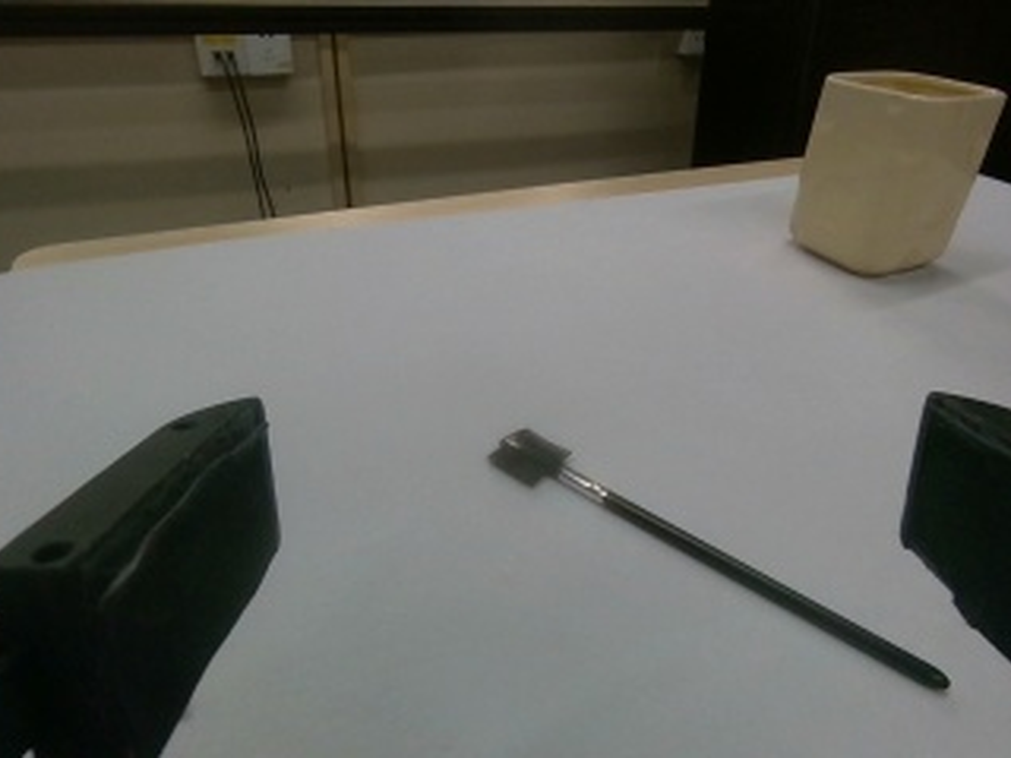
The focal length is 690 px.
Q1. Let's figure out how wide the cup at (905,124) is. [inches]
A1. 3.9 inches

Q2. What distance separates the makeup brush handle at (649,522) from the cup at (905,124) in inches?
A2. 11.4 inches

